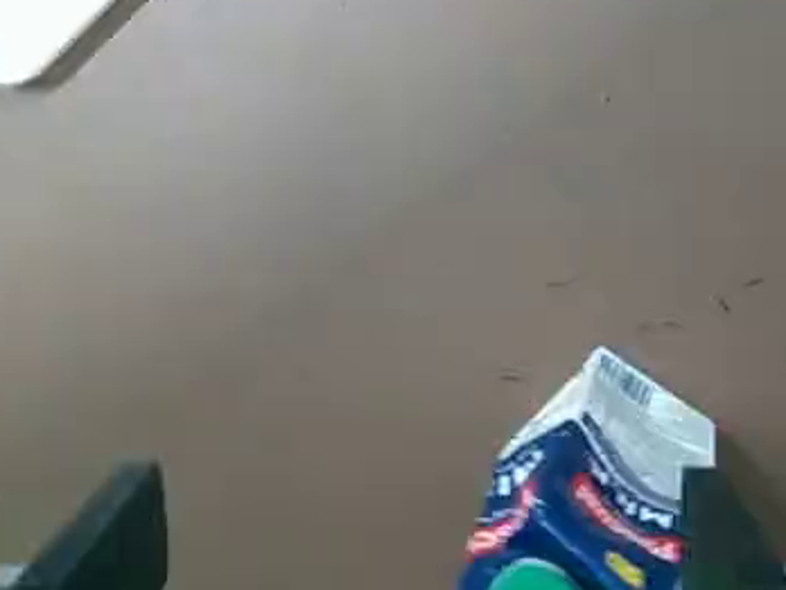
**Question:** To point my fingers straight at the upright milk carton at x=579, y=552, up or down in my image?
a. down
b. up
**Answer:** a

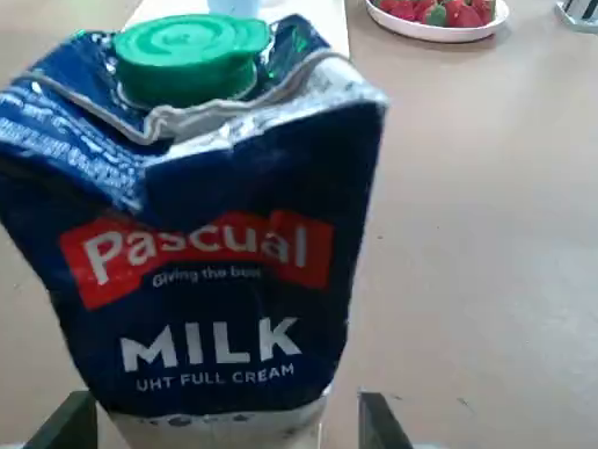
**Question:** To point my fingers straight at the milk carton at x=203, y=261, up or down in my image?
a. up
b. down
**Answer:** a

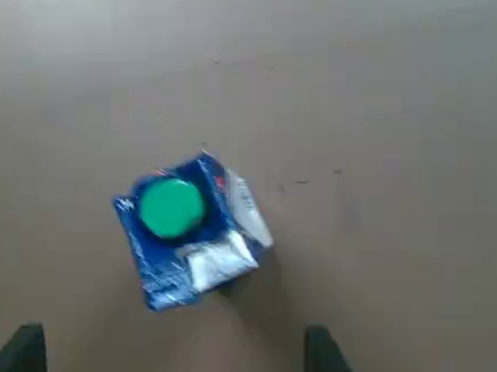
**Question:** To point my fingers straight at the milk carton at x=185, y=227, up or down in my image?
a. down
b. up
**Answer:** b

